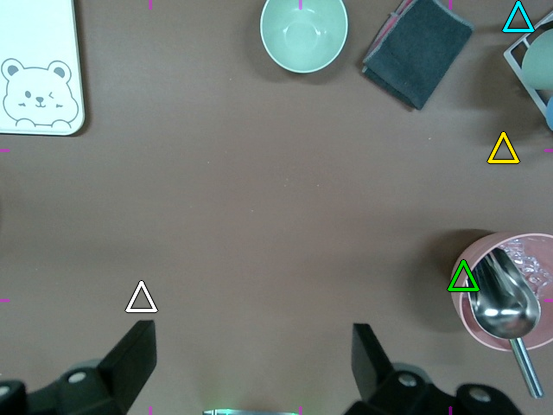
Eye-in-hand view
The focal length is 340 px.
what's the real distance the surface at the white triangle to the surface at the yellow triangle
671 millimetres

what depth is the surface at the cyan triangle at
500 millimetres

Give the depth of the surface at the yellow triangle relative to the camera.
544 millimetres

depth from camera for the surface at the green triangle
505 millimetres

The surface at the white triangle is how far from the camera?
600 millimetres

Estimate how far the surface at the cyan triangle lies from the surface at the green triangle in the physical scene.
399 millimetres

